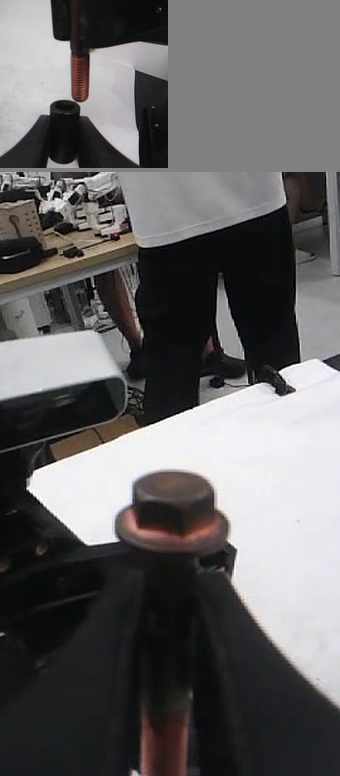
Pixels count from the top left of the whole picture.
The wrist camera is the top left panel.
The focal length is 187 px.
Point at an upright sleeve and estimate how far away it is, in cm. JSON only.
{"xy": [64, 114], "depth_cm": 10.1}
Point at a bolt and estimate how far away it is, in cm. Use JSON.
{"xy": [79, 77], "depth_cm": 9.7}
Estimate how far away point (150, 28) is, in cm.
10.3
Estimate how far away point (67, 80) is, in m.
0.530
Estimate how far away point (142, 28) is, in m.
0.101
